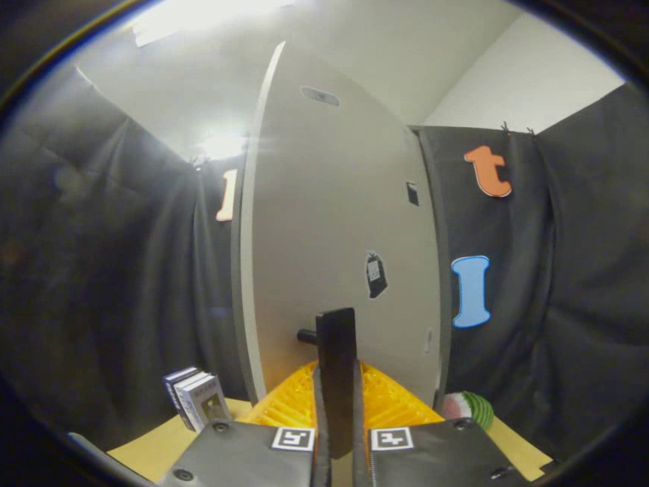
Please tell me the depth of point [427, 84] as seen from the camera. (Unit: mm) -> Estimated at 1344 millimetres.
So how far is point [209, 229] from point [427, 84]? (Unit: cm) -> Just about 183 centimetres.
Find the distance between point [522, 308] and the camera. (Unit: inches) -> Around 25 inches.
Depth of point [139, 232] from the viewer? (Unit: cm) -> 76 centimetres from the camera.
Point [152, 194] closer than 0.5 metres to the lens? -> no
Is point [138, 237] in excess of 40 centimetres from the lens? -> yes
